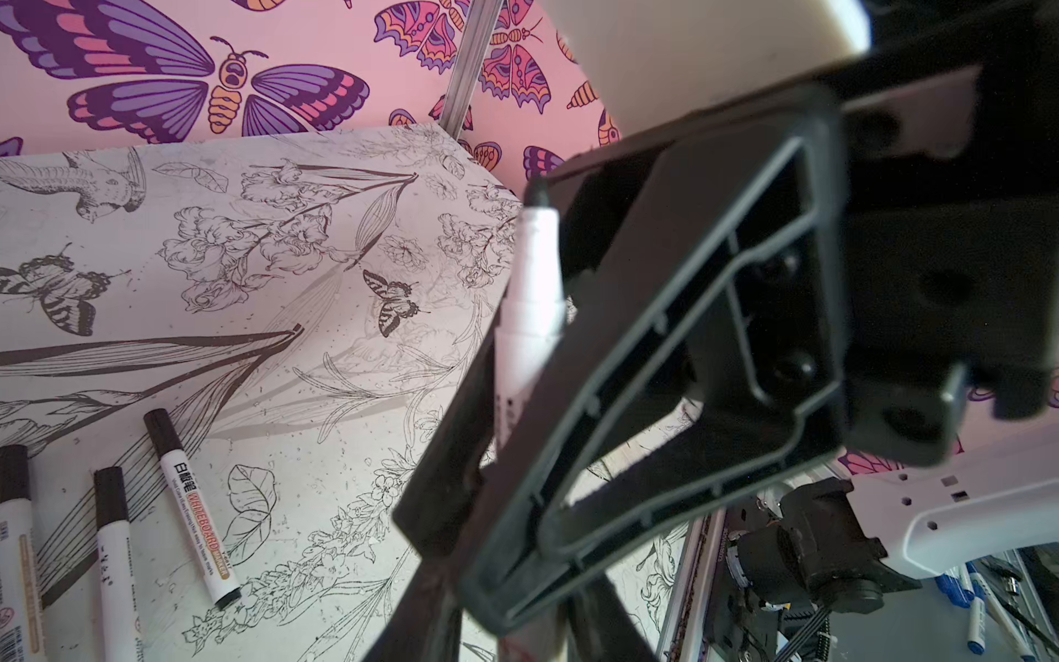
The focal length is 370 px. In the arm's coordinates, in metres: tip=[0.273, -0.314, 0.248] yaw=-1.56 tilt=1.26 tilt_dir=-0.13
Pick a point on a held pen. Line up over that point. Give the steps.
Held pen: at (529, 297)
Spot straight below the gripper: (505, 538)
Offset right in the image ≈ -0.020 m, ignoring height (the point only appears right of the landing spot because of the viewpoint)
Offset up in the image ≈ 0.018 m
Image right, in the arm's axes = (cos(yaw), sin(yaw)) = (cos(-1.56), sin(-1.56)) = (0.011, -1.000)
Image up, in the arm's axes = (-sin(yaw), cos(yaw)) = (1.000, 0.011)
Move = offset right × image right + offset up × image up = -0.020 × (0.011, -1.000) + 0.018 × (1.000, 0.011) = (0.018, 0.020) m
New position = tip + move = (0.273, -0.314) + (0.018, 0.020) = (0.291, -0.294) m
Length of the move = √(0.018² + 0.020²) = 0.027 m
Lined up before moving (within 0.02 m)? 0.027 ≥ 0.02, so no
